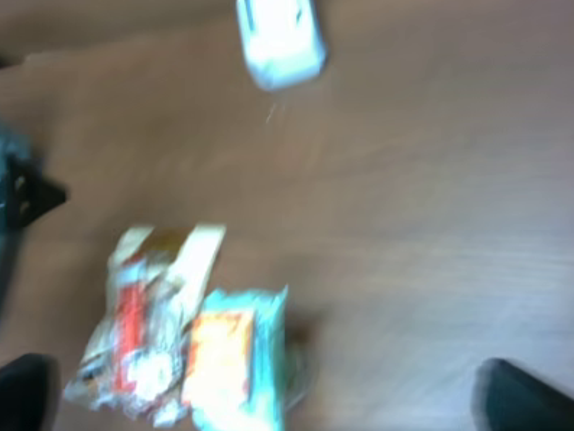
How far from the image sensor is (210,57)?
0.708 metres

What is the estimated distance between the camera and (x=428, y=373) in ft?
1.454

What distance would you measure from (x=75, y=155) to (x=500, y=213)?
637 millimetres

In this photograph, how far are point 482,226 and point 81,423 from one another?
52.5cm

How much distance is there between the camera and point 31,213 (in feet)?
1.313

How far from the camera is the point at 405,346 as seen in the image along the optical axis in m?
0.460

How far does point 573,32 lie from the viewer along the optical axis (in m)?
0.498

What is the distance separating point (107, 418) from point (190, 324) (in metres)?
0.157

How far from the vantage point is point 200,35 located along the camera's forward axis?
28.93 inches

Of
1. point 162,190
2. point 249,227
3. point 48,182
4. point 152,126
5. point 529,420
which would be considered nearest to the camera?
point 529,420

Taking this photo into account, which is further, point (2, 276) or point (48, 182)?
point (2, 276)

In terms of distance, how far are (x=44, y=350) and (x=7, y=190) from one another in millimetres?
362

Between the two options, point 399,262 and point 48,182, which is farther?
point 399,262

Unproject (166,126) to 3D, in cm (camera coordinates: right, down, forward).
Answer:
(-18.0, -13.3, 69.4)

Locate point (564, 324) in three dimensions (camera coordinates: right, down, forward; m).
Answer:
(0.240, 0.094, 0.414)

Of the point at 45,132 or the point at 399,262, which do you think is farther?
the point at 45,132

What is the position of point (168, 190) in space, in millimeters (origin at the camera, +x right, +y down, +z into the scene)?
(-166, -35, 650)

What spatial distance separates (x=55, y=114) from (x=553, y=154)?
77.1 cm

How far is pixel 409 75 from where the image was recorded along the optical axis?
558mm

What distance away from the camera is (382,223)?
51.0cm

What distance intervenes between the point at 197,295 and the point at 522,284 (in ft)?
1.142

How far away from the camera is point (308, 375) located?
487 millimetres

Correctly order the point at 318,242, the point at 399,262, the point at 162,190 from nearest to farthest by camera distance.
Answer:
the point at 399,262 → the point at 318,242 → the point at 162,190
